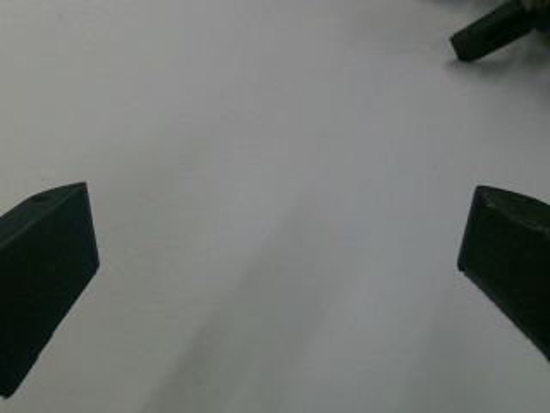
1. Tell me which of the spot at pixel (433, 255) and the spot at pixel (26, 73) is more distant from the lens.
spot at pixel (26, 73)
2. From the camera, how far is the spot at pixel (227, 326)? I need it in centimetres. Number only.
16.2
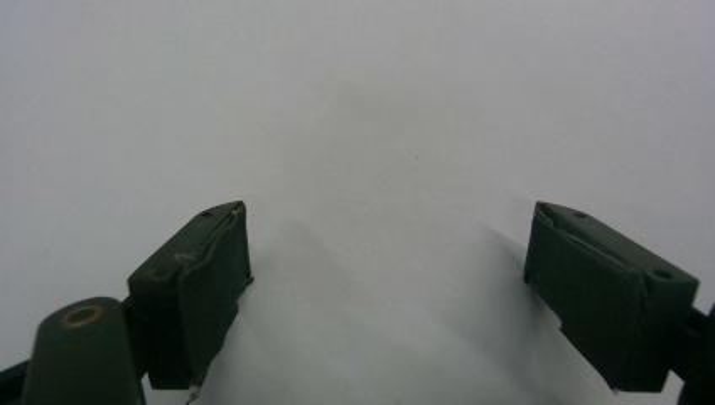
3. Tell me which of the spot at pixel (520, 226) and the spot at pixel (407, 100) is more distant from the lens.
spot at pixel (407, 100)
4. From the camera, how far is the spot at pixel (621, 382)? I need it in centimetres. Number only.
6.1
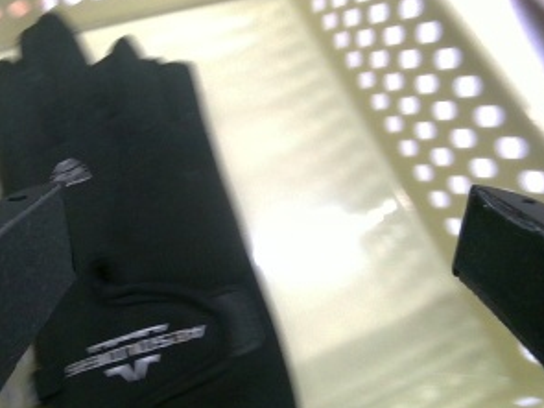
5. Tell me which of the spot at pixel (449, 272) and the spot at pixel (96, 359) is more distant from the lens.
spot at pixel (449, 272)
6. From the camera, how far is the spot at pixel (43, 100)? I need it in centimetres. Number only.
18.2
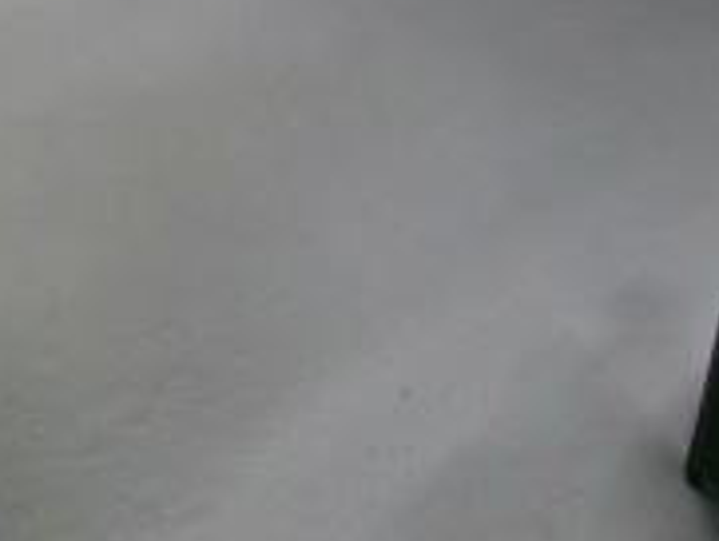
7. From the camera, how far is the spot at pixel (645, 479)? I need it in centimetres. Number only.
10.2
